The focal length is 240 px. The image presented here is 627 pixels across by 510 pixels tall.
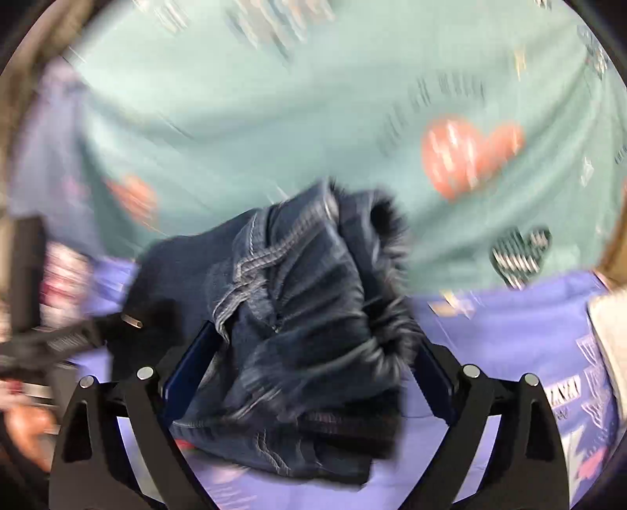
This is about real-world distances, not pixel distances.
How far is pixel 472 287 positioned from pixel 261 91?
426 millimetres

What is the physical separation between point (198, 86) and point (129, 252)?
0.457m

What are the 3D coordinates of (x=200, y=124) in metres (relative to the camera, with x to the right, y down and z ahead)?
(-0.163, -0.195, 0.292)

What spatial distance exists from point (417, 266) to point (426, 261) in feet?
0.058

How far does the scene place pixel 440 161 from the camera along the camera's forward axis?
0.261 meters

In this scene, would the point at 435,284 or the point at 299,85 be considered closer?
the point at 299,85

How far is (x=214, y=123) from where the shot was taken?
28.9cm

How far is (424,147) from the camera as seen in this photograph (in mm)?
257

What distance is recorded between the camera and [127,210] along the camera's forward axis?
43.9 cm

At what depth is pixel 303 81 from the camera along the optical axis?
243 millimetres

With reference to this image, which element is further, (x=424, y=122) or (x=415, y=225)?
(x=415, y=225)

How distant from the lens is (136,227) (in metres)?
0.484

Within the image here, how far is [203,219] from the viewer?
38.5cm

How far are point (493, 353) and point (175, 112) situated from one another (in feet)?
1.949

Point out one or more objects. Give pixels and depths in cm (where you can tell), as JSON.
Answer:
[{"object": "purple sheet", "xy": [510, 334], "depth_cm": 25.5}, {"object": "pants", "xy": [298, 306]}, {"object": "big pink heart", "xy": [470, 153], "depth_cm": 24.3}, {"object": "mint sheet", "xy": [235, 118], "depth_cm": 28.2}, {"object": "dark heart", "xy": [521, 251]}]

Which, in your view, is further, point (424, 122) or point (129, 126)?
point (129, 126)

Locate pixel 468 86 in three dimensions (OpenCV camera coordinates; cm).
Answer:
(20.0, -21.5, 19.7)

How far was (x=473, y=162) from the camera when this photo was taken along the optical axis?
9.73 inches
